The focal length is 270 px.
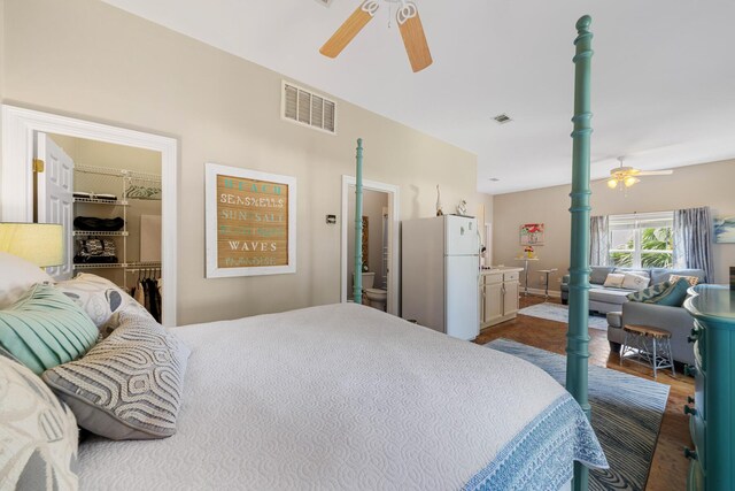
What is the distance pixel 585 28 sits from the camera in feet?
3.46

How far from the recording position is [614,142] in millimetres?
3865

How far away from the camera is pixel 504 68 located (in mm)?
2340

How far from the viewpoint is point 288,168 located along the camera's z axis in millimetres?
2598

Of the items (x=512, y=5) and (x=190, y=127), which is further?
(x=190, y=127)

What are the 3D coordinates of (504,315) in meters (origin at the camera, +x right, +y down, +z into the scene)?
(2.18, 1.11, 4.32)

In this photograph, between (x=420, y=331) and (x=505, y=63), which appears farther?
(x=505, y=63)

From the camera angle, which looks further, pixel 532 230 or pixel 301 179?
pixel 532 230

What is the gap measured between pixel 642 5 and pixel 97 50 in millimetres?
3488

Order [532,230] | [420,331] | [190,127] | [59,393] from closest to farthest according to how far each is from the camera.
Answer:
[59,393] → [420,331] → [190,127] → [532,230]

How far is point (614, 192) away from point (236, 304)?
739cm

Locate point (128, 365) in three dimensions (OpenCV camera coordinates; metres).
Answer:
(-0.59, 0.29, 0.67)

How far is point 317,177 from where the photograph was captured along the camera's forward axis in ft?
9.11

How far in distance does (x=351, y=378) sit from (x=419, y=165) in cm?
328

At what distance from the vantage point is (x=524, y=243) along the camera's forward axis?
712 cm

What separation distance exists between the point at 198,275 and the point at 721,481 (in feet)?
9.50

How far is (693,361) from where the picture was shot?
2.56 meters

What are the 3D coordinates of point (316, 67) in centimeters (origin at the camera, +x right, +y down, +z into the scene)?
(-45, -157, 240)

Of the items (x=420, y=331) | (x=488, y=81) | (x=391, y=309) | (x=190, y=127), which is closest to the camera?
(x=420, y=331)

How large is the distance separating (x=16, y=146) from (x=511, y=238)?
8339 mm

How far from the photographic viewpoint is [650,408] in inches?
80.5

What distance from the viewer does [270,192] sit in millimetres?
2492

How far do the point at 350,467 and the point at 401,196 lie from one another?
10.5 feet
